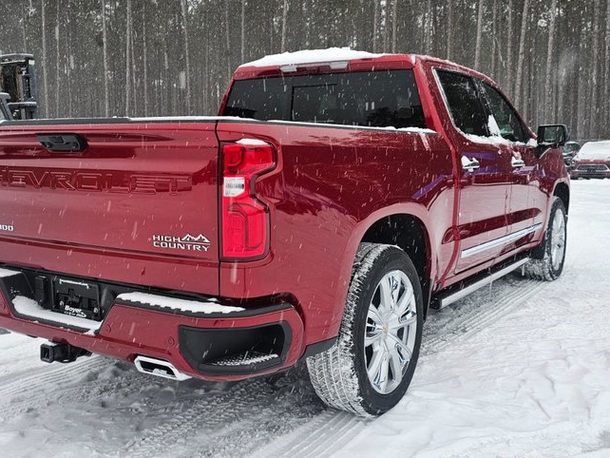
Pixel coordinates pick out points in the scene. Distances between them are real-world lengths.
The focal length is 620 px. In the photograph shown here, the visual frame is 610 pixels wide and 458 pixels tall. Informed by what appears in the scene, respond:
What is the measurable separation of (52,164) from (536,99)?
62484mm

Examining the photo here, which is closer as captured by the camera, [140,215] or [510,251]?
[140,215]

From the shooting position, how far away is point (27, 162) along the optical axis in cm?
305

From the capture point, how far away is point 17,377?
3898mm

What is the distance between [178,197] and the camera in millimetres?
2535

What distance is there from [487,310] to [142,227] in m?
3.63

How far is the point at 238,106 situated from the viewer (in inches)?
183

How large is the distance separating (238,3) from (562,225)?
4253 centimetres

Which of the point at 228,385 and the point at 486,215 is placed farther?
the point at 486,215

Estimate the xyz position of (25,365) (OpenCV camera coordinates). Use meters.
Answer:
(-1.84, 0.89, 4.12)

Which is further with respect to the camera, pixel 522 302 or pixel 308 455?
pixel 522 302

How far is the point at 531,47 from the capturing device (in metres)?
39.7

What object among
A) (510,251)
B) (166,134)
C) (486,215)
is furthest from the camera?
(510,251)

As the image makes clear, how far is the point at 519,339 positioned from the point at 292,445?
2.23 metres

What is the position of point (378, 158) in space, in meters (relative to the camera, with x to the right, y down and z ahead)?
(0.37, -0.36, 3.14)

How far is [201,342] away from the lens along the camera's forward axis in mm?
2478

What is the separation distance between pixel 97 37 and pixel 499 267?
44688 millimetres

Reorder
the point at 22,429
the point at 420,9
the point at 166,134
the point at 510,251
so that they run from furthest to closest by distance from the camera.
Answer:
the point at 420,9 → the point at 510,251 → the point at 22,429 → the point at 166,134

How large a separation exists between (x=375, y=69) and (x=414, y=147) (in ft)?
2.95

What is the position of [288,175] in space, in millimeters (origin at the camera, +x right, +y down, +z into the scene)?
(-68, -221, 2541)

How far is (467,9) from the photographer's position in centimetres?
4400

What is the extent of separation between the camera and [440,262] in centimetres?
386

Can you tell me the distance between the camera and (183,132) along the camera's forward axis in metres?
2.50
